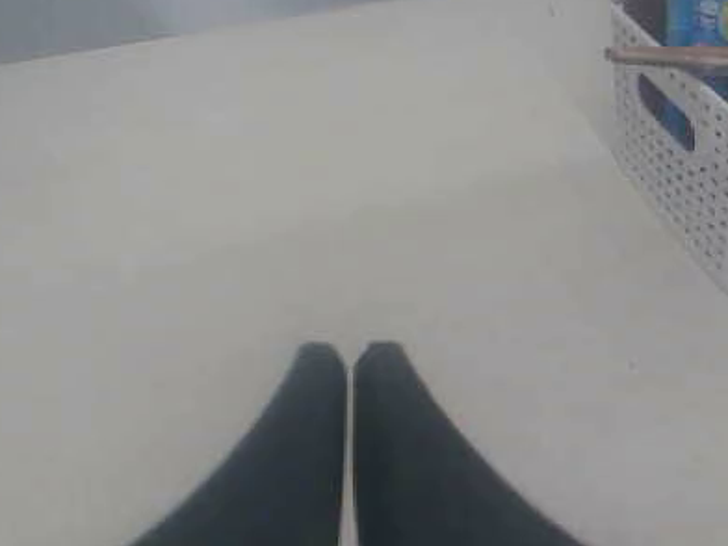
pixel (47, 537) z distance from camera - 13 inches.
pixel (73, 99) compared to pixel (294, 272), nearer - Pixel (294, 272).
nearer the camera, pixel (563, 383) or pixel (130, 32) - Pixel (563, 383).
camera depth of pixel (509, 314) - 15 inches.
d(pixel (142, 415), pixel (73, 99)) - 11 inches.
